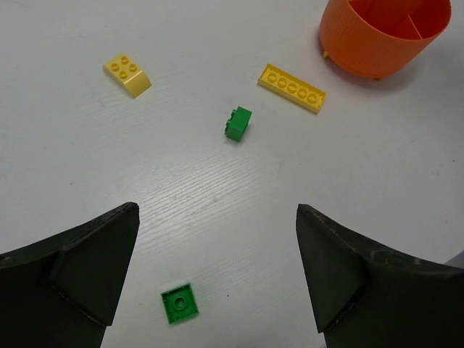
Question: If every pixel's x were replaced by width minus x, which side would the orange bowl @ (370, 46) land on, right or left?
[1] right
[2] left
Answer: 2

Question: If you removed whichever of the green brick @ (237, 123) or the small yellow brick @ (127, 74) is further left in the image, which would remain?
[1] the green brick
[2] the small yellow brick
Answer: 1

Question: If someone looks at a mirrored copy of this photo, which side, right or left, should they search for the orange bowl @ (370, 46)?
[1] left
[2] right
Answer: 1

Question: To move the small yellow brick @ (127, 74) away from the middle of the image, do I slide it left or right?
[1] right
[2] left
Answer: 2

